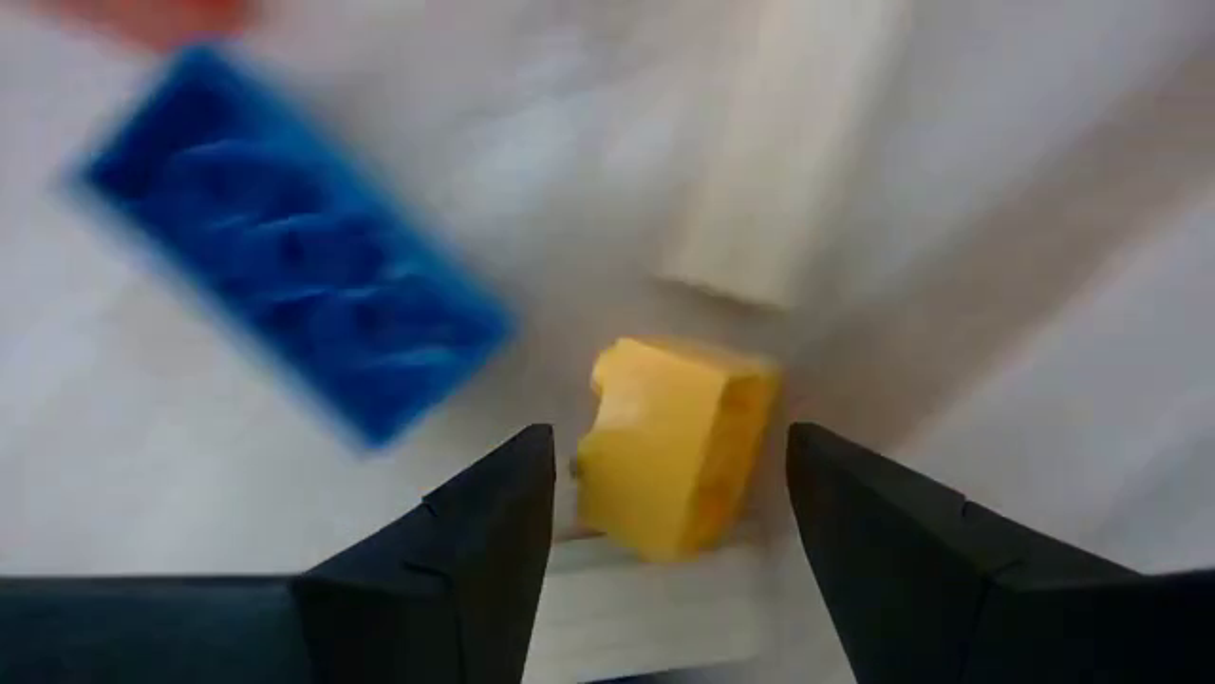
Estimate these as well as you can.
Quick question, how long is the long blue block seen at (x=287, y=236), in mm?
65 millimeters.
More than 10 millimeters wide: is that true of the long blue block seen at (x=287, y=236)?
Yes.
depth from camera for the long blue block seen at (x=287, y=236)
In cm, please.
9.9 centimeters.
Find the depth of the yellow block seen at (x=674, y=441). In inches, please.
3.8 inches.
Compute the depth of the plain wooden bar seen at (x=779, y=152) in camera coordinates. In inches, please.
4.3 inches.
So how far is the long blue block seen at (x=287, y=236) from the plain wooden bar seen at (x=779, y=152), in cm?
8.4 centimeters.
